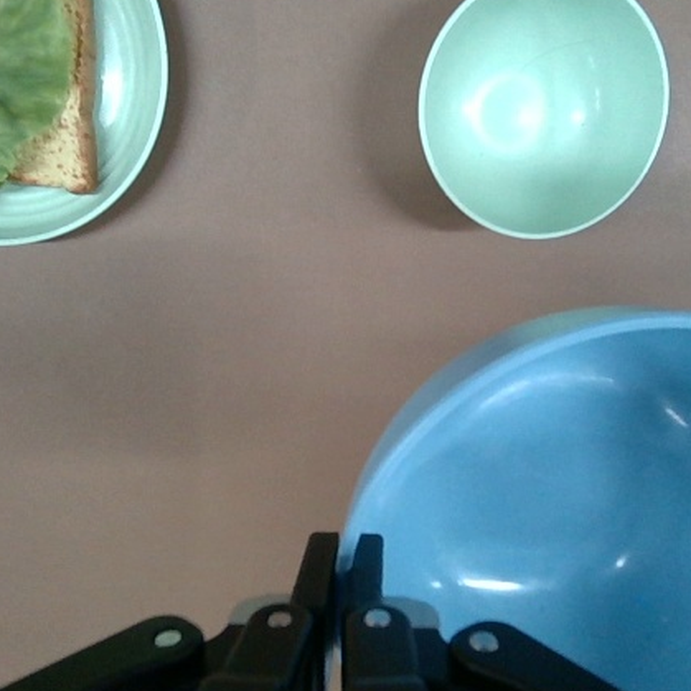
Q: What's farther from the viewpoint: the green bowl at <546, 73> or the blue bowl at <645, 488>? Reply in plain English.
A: That's the green bowl.
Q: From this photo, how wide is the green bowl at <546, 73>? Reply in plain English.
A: roughly 13.3 cm
